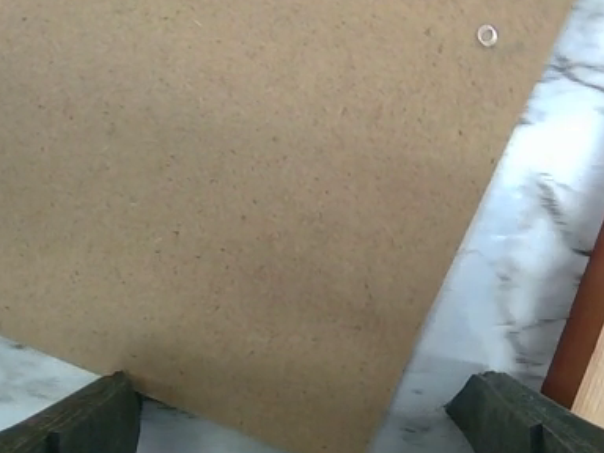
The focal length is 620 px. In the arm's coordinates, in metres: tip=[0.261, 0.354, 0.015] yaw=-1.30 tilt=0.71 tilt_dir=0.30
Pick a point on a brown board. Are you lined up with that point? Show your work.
Brown board: pixel (189, 161)
Where the gripper would land if lowered straight down: (306, 388)
Gap right in the image ≈ -0.027 m
Gap up in the image ≈ 0.054 m
Image right, in the arm's axes = (cos(yaw), sin(yaw)) = (cos(-1.30), sin(-1.30)) = (0.267, -0.964)
Image up, in the arm's axes = (-sin(yaw), cos(yaw)) = (0.964, 0.267)
Move = gap right × image right + gap up × image up = -0.027 × (0.267, -0.964) + 0.054 × (0.964, 0.267) = (0.045, 0.040) m
New position = tip + move = (0.261, 0.354) + (0.045, 0.040) = (0.306, 0.394) m
Distance to move = √(0.045² + 0.040²) = 0.060 m
Lined up (within 0.02 m)? 0.060 ≥ 0.02, so no
